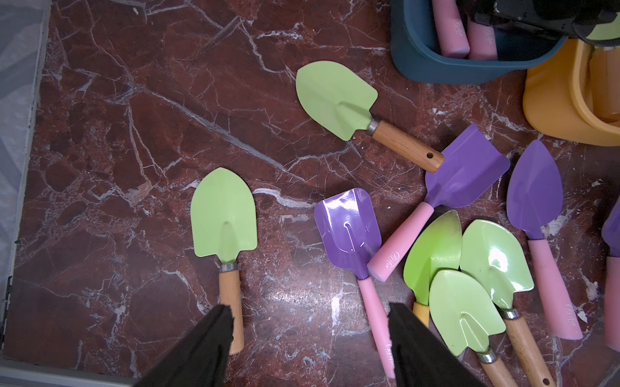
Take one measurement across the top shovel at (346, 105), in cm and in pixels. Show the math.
Physical size ≈ 19.1 cm
Edge pixels: (299, 69), (431, 171)
Size in the image = sqrt((431 - 299)^2 + (171 - 69)^2) = 167 px
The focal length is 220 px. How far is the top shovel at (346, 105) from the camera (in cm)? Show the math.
Depth = focal length * physical size / size in the image = 220 * 19.1 / 167 = 25.2 cm
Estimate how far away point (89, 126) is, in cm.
26.1
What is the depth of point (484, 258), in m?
0.27
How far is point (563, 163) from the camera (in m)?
0.28
